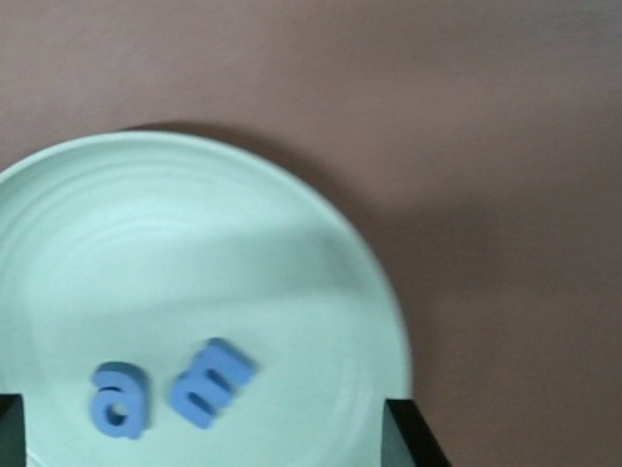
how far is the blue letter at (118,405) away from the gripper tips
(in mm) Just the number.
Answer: 119
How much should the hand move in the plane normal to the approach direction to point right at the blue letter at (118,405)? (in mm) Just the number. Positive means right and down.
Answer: -46, 39
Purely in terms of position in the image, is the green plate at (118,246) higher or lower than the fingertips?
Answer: higher
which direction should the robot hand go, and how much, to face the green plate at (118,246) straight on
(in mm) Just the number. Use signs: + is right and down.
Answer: -42, -34
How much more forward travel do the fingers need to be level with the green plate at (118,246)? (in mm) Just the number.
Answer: 93
